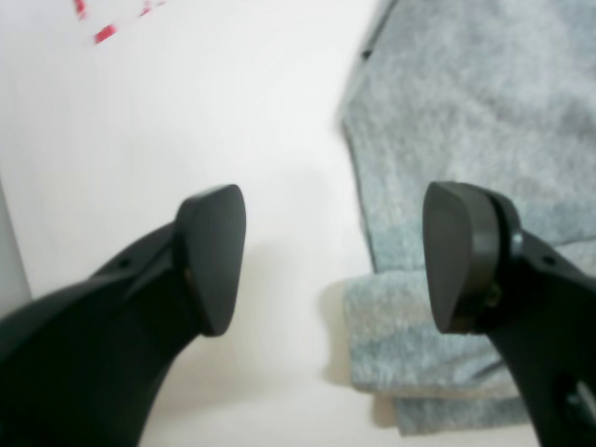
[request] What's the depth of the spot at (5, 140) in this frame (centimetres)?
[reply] 34.2
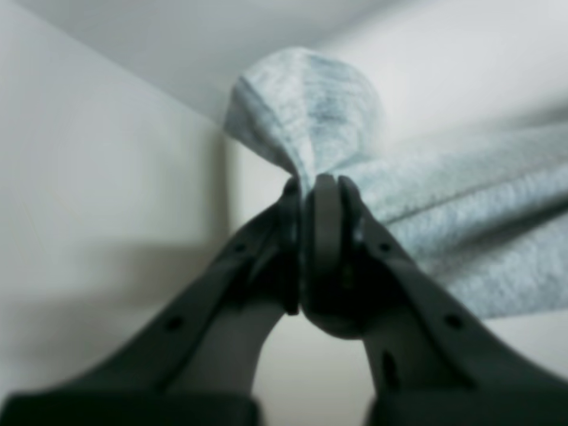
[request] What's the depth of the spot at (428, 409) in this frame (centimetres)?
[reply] 3.8
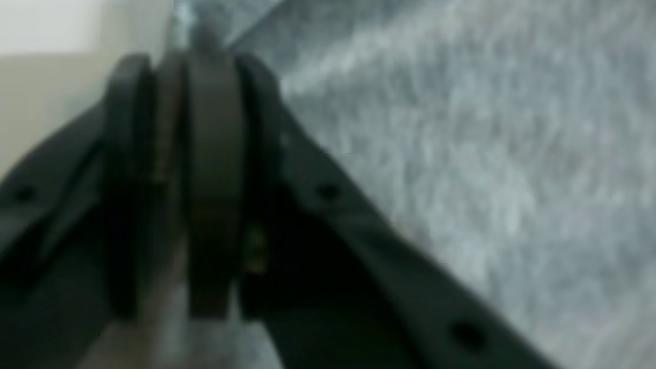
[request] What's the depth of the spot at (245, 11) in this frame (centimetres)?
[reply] 11.5
